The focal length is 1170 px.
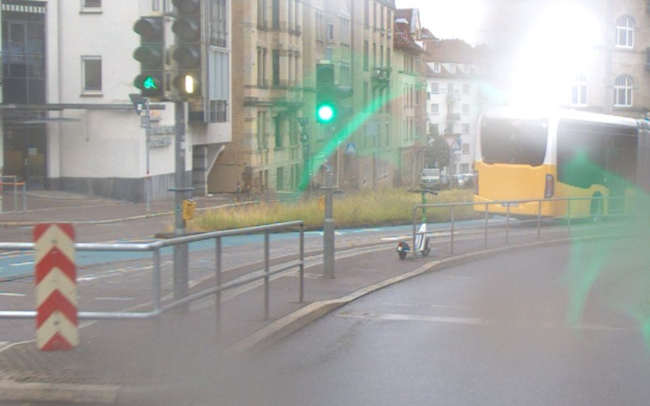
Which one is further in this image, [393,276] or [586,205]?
[586,205]

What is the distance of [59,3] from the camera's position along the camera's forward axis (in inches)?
1919

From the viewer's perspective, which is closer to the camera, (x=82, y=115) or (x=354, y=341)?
(x=354, y=341)

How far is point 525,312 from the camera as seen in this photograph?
43.5ft

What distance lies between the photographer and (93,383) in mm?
8010

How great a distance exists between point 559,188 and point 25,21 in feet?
82.0

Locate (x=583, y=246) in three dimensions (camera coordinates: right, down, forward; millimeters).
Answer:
(6039, 966, 26965)

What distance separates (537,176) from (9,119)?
2380 centimetres

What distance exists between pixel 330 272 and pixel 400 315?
4130 mm

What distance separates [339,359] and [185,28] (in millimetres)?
45269

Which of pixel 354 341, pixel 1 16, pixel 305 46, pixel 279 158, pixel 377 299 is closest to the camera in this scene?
pixel 354 341

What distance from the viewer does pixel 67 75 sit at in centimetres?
4911

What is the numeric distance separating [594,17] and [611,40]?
5.72 metres

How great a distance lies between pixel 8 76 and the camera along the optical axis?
47541 millimetres

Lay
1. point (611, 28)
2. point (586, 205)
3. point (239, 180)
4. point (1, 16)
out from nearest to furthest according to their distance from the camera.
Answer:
1. point (586, 205)
2. point (1, 16)
3. point (611, 28)
4. point (239, 180)

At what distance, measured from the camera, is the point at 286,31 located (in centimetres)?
6820

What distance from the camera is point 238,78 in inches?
2543

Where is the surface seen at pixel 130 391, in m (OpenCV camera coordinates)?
(-1.27, 1.18, 7.88)

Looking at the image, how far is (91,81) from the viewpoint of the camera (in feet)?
180

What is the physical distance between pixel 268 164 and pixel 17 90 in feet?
72.8

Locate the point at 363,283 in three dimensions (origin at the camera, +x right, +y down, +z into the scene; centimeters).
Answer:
(54, 107, 1637)

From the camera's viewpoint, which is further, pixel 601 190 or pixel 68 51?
pixel 68 51

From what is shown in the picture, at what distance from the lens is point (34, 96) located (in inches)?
1899
